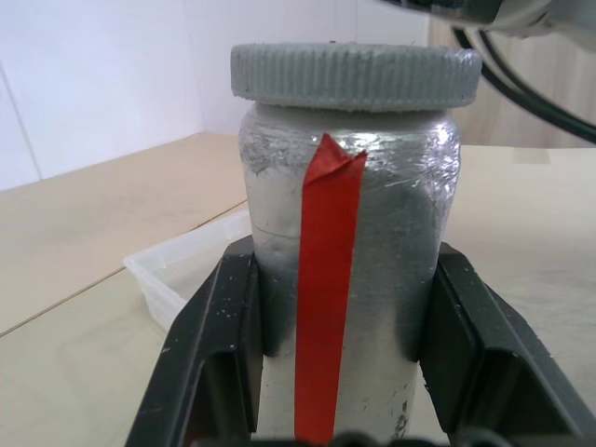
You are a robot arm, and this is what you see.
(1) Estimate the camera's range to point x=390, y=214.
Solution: 0.062 meters
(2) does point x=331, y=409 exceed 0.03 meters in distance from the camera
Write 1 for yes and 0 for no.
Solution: 1
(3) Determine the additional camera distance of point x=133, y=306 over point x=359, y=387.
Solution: 0.182 meters
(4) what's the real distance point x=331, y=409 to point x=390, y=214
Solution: 0.042 meters
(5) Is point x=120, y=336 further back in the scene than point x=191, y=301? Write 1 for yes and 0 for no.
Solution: 1
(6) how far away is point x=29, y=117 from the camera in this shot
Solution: 0.592 meters
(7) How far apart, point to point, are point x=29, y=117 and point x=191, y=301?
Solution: 0.701 meters
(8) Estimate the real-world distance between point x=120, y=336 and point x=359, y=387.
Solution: 0.202 meters
